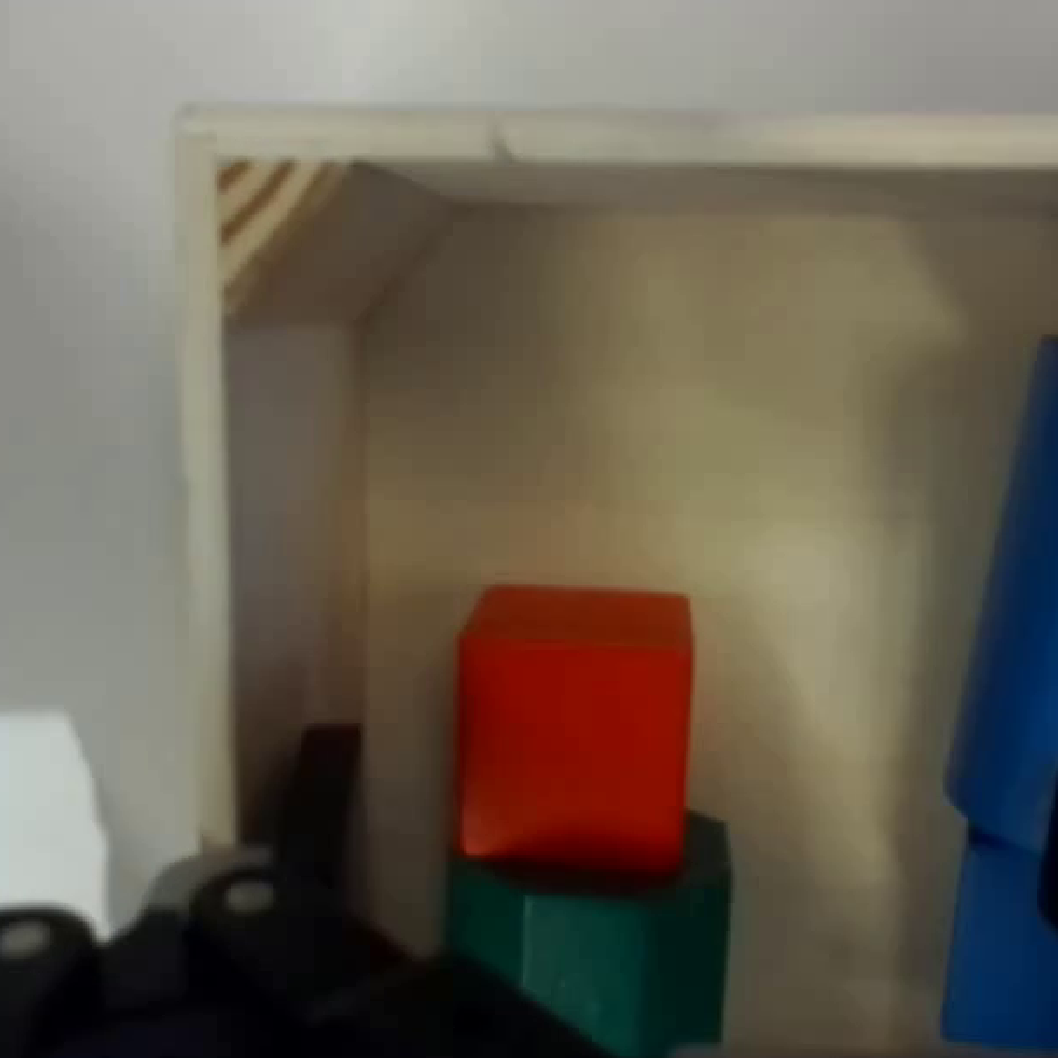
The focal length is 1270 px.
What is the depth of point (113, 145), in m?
0.193
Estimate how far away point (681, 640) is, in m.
0.171
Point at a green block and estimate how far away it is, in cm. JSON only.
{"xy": [603, 944], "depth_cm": 16.5}
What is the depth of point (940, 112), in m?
0.173
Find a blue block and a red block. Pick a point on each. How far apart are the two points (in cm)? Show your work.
Blue block: pixel (1036, 1001), depth ~ 16.8 cm
Red block: pixel (572, 654), depth ~ 16.6 cm
Gap across the image ~ 7.6 cm
Depth gap = 16.8 - 16.6 = 0.2 cm
Distance = sqrt(gap across the image**2 + depth gap**2) = sqrt(7.6**2 + 0.2**2) = 7.6 cm
